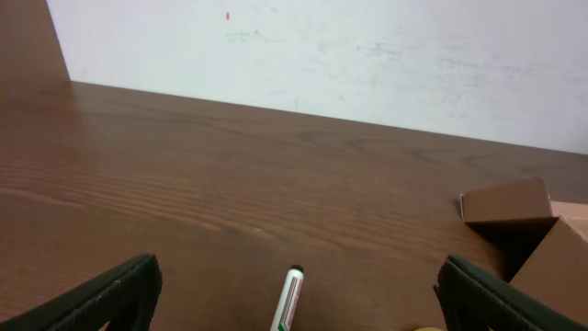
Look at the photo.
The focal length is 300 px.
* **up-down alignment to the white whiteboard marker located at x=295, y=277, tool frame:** 14cm down.
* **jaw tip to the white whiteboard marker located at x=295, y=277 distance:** 19cm.
